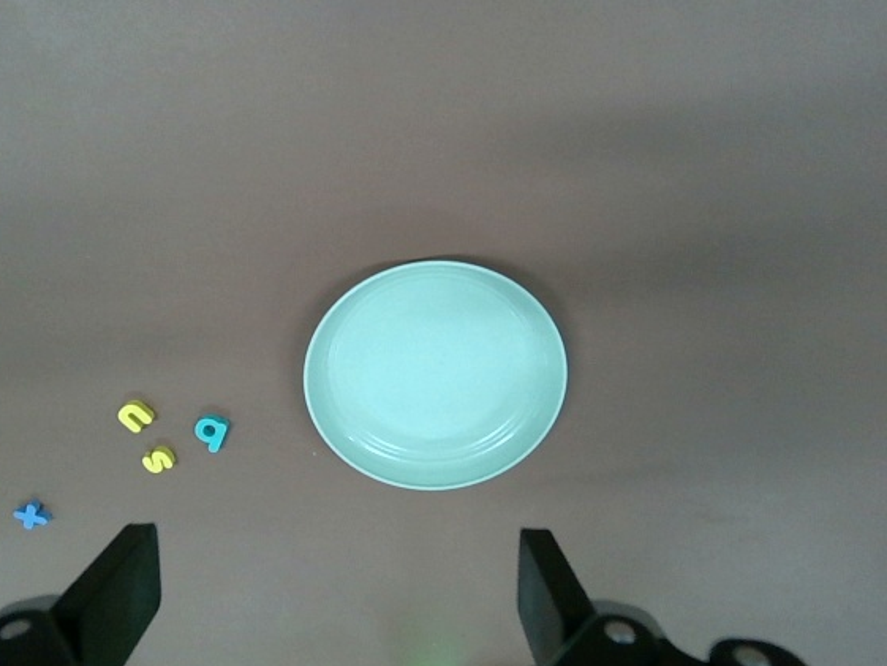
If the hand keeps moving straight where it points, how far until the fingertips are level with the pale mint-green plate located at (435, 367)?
31.6 centimetres
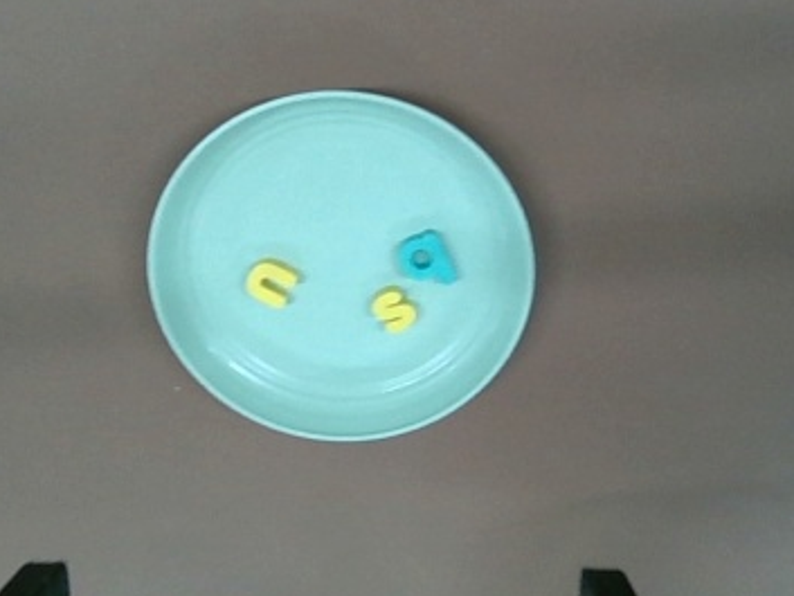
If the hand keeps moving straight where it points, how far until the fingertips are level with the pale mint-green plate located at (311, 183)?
29.8 centimetres
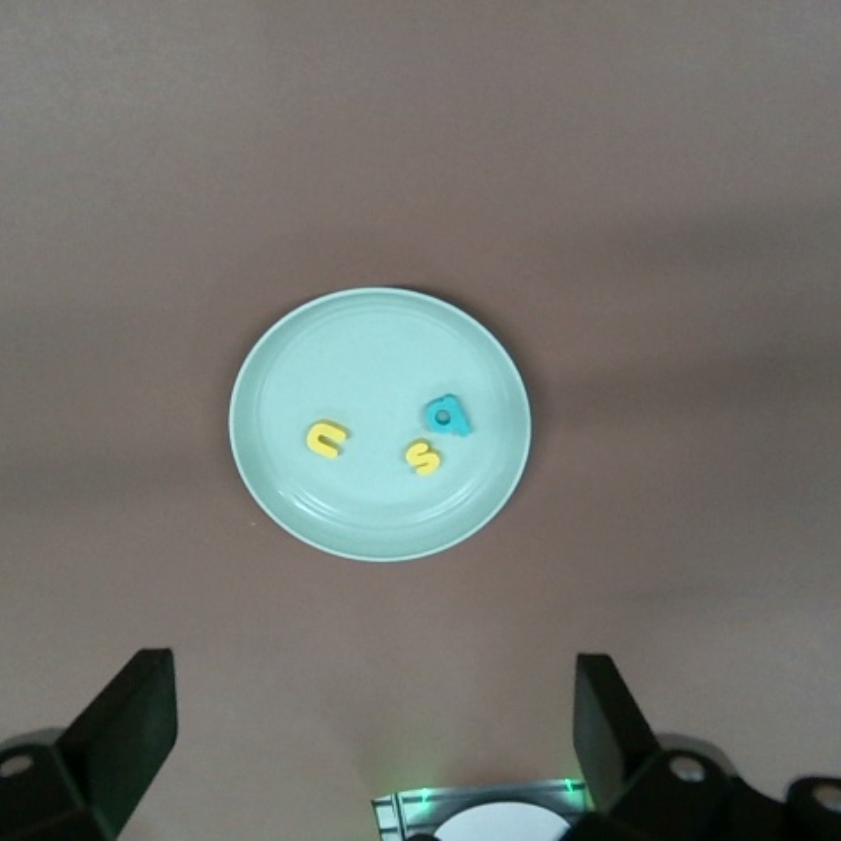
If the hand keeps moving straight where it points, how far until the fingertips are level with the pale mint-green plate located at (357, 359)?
29.9 centimetres
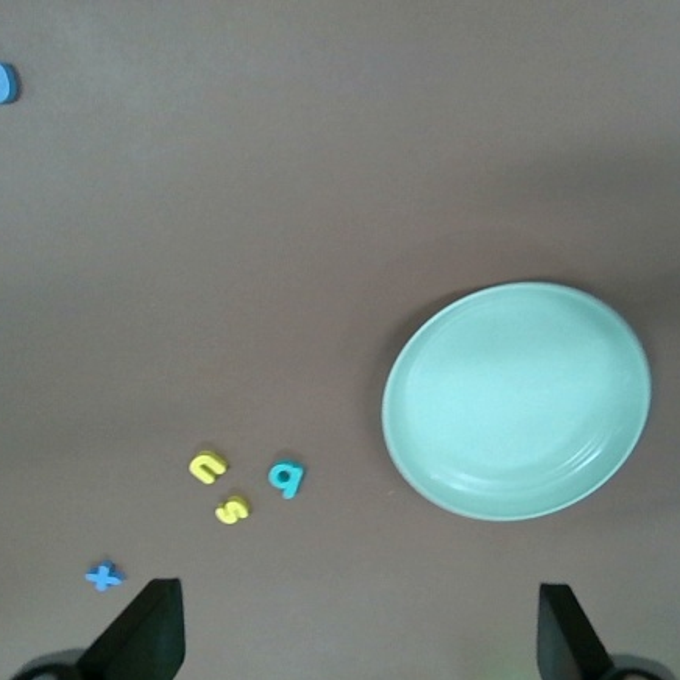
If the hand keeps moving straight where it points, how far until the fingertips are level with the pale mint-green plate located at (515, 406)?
30.7 centimetres
